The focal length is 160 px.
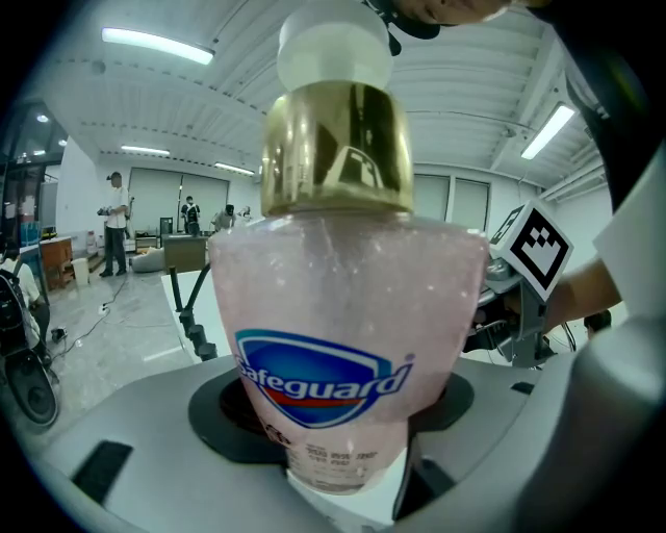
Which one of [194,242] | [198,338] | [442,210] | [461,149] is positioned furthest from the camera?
[442,210]

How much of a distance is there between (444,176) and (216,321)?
411.6 centimetres

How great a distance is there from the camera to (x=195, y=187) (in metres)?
3.899

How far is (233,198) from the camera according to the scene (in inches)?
197.73

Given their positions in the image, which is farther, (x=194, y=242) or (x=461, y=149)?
(x=461, y=149)

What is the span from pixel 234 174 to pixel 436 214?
6713 mm

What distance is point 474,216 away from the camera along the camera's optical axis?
247.5 cm

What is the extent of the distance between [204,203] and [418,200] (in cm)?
652.7

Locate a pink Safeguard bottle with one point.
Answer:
(342, 323)

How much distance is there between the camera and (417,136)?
2076 mm

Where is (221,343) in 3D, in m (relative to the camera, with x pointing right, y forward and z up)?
(-0.360, 0.414, -0.242)

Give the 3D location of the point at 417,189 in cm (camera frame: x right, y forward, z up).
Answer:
(186.5, 302.4, 172.2)

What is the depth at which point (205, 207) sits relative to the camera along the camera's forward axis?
4.402 m

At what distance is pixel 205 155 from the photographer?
313.6 cm

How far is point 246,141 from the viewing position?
108.08 inches

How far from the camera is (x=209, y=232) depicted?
15.454ft

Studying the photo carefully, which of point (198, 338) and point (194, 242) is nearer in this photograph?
point (198, 338)

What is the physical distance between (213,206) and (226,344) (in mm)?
6286
